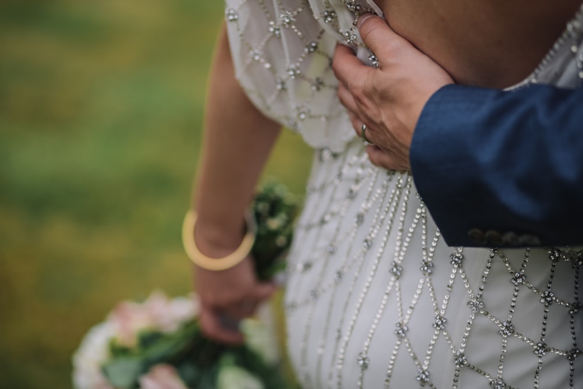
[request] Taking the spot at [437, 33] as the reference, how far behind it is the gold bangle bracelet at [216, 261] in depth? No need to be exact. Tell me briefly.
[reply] 30 cm behind.
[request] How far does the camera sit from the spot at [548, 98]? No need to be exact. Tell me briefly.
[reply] It's about 61 cm away.
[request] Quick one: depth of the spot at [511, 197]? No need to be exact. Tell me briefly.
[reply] 61 cm, roughly.
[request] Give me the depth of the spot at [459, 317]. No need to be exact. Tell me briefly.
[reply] The depth is 70 cm.
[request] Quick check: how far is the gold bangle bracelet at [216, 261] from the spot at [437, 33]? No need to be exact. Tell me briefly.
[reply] I'd say 38 cm.
